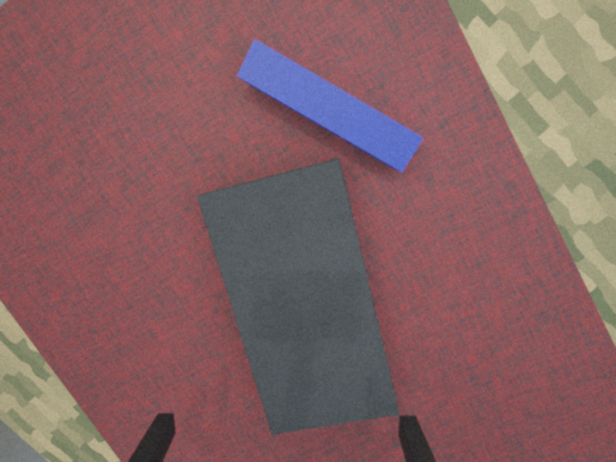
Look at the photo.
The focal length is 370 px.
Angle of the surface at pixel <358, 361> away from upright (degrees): 90°
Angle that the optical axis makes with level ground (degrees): 77°
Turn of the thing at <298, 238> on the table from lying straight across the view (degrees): 75°
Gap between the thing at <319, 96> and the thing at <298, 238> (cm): 1.1 centimeters
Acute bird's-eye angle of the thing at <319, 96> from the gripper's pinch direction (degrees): 29°
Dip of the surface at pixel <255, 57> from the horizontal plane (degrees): 0°
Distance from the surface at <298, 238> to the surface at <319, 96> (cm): 8.2 centimeters
